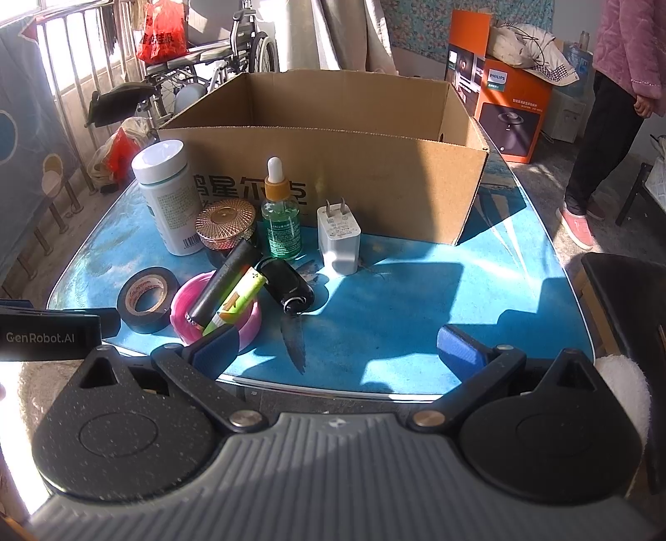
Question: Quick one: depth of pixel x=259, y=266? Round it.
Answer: 11 in

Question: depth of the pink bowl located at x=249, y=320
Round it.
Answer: 9 in

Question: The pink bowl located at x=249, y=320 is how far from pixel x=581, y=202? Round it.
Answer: 57 in

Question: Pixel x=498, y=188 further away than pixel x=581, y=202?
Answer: no

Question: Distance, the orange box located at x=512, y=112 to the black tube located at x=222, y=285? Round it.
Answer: 61 in

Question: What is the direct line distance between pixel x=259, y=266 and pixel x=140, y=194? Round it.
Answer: 10 in

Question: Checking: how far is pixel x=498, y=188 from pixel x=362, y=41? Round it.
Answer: 47 in

